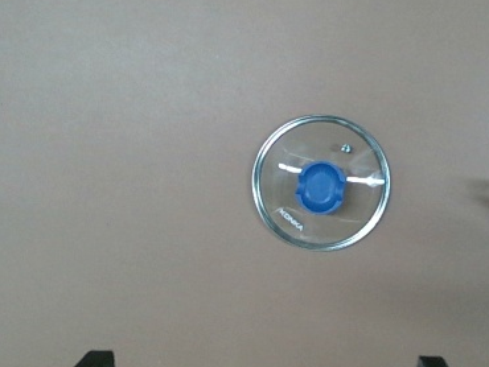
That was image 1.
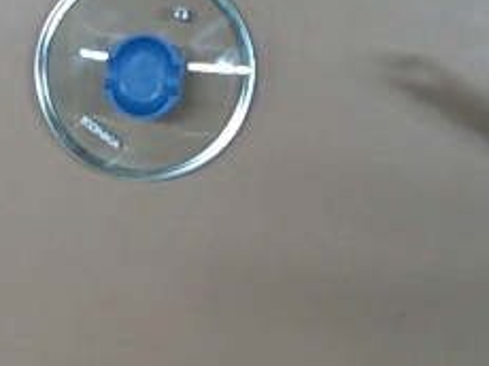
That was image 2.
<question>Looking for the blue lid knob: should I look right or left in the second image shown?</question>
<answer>left</answer>
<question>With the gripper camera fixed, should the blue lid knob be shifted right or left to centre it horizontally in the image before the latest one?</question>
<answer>left</answer>
